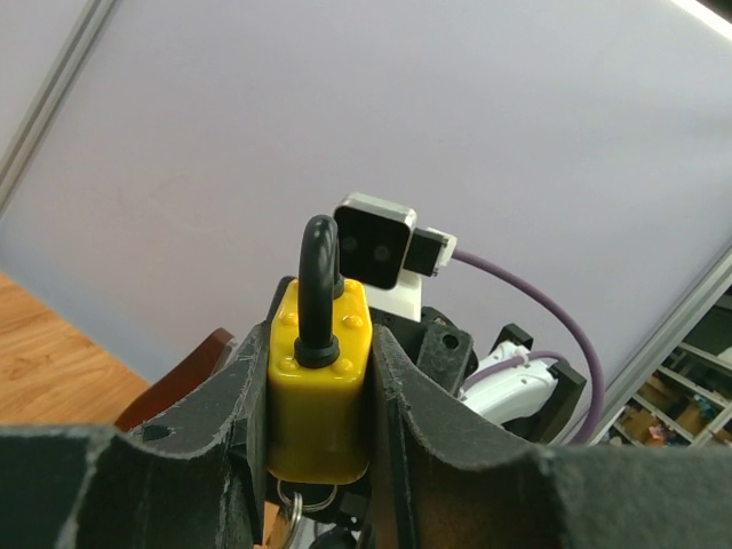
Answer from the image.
<question>Point (713,390) or point (633,60), farther from camera? Reply in plain English.</question>
<answer>Of the pair point (713,390) and point (633,60), the one farther out is point (713,390).</answer>
<question>Am I right that point (539,402) is closer to the camera than point (236,294), or not?</question>
<answer>Yes.</answer>
<question>Depth order question: does point (259,365) come after point (562,304) going away from the camera?</question>
<answer>No.</answer>
<question>What depth does the camera see point (237,159) at? (Unit: centimetres) Reply in plain English.</question>
<answer>Point (237,159) appears at a camera distance of 79.4 cm.</answer>
